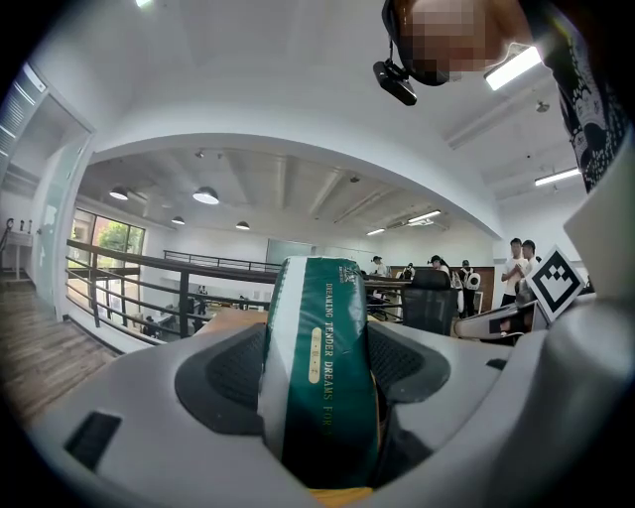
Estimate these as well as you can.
I'm trying to figure out if pixel x=359, y=187 or pixel x=426, y=270 is closer to the camera. Which? Answer in a sentence. Pixel x=426, y=270 is closest.
I want to know how far pixel x=426, y=270 is from pixel x=286, y=188. I need it in meters. Tell me briefly. Best guess: 4.96 m.
is pixel x=235, y=195 closer than 9.7 m to the camera yes
For pixel x=351, y=202 and pixel x=202, y=194, which is farther from the camera? Answer in a sentence. Pixel x=351, y=202 is further.
What's the camera depth reading for pixel x=287, y=144? I need it in meters. Answer in a sentence. The camera is 1.16 m from pixel x=287, y=144.
2.8 m — is pixel x=286, y=188 closer than that to the camera? no
